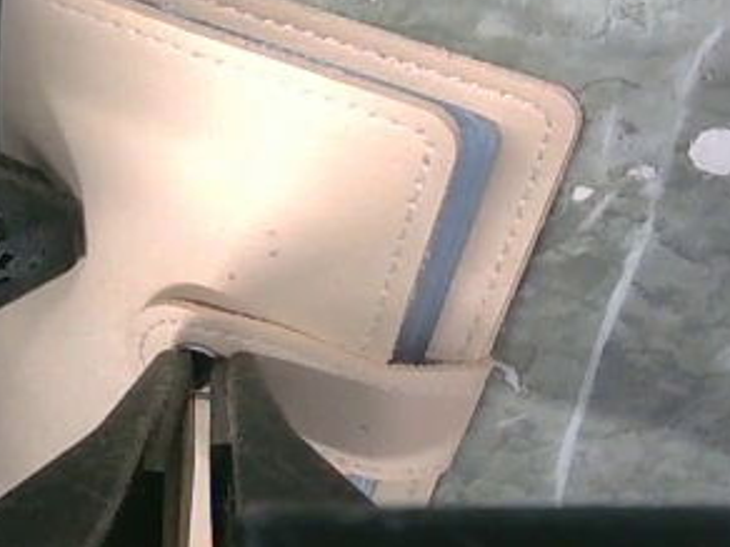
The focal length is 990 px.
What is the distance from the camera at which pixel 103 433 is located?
10.5 cm

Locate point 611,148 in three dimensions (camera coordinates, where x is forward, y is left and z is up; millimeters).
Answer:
(137, -33, 17)

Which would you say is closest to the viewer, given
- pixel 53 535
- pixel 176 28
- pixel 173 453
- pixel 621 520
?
pixel 621 520

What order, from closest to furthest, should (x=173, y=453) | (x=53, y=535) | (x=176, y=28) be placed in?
(x=53, y=535)
(x=173, y=453)
(x=176, y=28)

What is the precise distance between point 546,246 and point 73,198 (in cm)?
7.0

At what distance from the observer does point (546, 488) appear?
167mm

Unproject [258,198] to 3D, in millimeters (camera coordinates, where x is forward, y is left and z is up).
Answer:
(134, 15, 10)

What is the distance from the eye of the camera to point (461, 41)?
0.443 ft

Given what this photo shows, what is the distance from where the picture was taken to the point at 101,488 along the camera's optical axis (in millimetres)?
89

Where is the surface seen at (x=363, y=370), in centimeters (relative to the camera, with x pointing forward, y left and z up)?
(14.3, 0.1, -1.4)

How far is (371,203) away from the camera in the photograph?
0.130 metres

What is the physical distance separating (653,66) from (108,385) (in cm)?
9.6

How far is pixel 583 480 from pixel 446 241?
0.172 ft

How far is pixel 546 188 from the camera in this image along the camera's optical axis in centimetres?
13.7

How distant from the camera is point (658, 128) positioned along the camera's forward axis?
0.440ft

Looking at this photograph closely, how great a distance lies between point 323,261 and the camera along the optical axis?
5.35 inches

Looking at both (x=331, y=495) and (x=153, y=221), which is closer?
(x=331, y=495)

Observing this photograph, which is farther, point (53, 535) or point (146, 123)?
point (146, 123)

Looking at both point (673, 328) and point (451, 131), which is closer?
point (451, 131)

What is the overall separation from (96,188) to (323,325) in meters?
0.040

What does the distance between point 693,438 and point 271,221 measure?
0.239 feet

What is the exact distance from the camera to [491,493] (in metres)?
0.170
